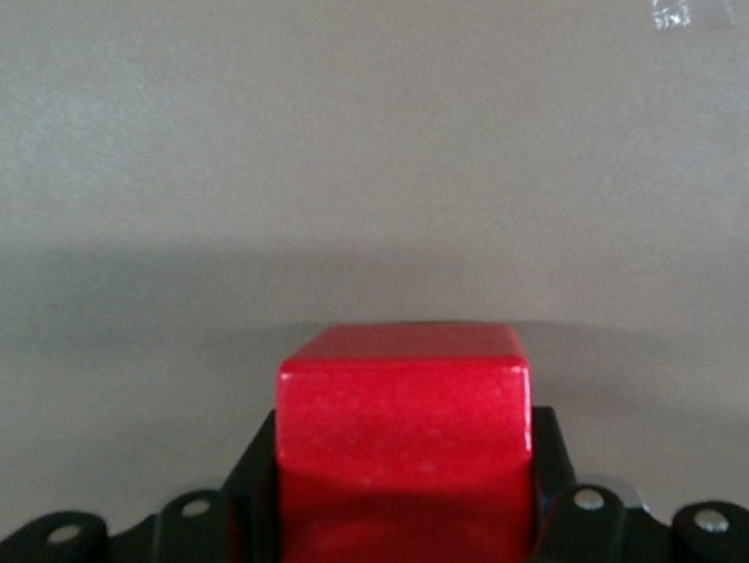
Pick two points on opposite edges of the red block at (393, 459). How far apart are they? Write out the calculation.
Real size ≈ 4.9 cm
Endpoints: (278, 459), (530, 459)
Size in pixels = 530 - 278 = 252 px
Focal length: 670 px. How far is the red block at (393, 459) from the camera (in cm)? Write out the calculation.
Depth = focal length * real size / size in pixels = 670 * 4.9 / 252 = 13.0 cm
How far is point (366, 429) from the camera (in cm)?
12.8
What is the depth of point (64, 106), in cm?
19.9
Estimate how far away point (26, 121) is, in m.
0.199
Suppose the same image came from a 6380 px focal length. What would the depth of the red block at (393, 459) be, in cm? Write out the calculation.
Depth = focal length * real size / size in pixels = 6380 * 4.9 / 252 = 124.1 cm
